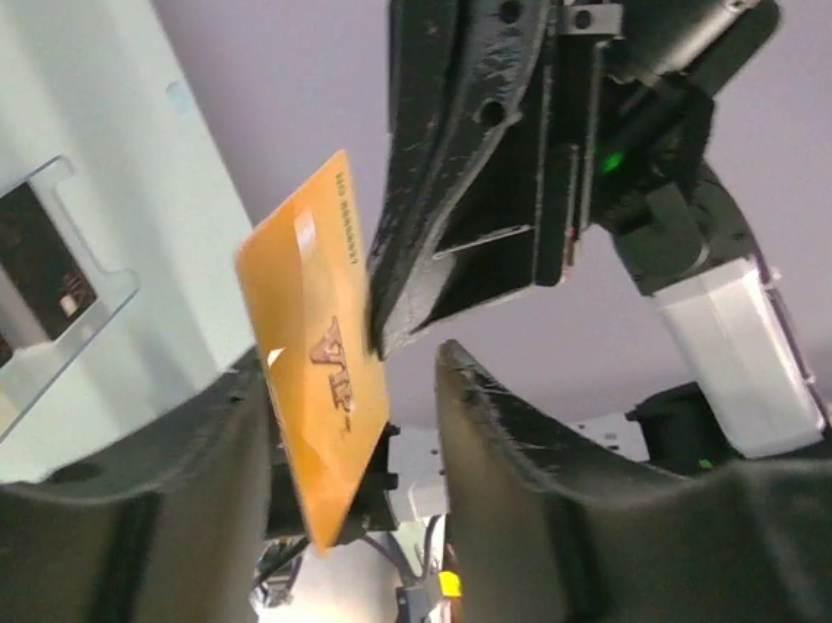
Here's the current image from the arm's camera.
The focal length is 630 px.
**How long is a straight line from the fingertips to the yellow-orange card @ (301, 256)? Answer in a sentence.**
The distance from the fingertips to the yellow-orange card @ (301, 256) is 3.2 centimeters.

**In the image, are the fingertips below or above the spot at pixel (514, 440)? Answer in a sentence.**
The fingertips appear above the spot at pixel (514, 440) in the image.

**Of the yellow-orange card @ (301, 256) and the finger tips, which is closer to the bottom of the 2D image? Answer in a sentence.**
The finger tips are nearer the bottom of the 2D image than the yellow-orange card @ (301, 256).

